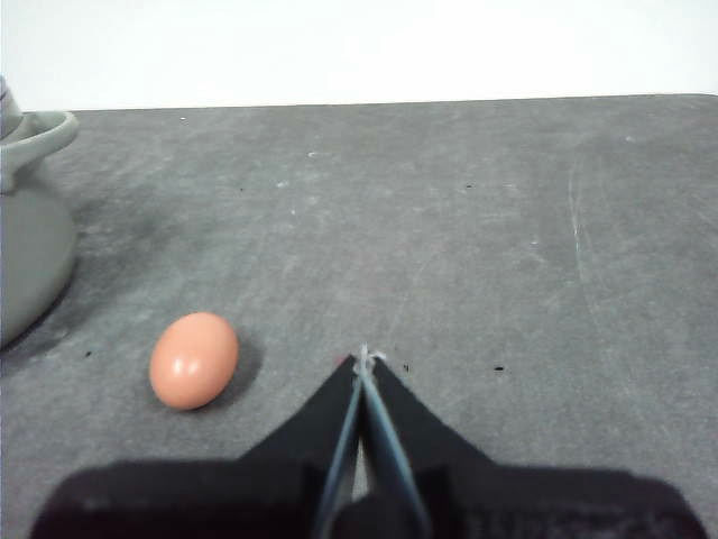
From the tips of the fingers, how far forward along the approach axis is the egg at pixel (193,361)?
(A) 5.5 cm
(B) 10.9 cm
(B) 10.9 cm
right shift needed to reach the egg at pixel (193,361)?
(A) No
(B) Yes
(A) No
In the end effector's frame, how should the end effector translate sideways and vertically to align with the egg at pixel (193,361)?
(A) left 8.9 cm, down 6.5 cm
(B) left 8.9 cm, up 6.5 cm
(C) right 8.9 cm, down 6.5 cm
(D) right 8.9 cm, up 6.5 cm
(A) left 8.9 cm, down 6.5 cm
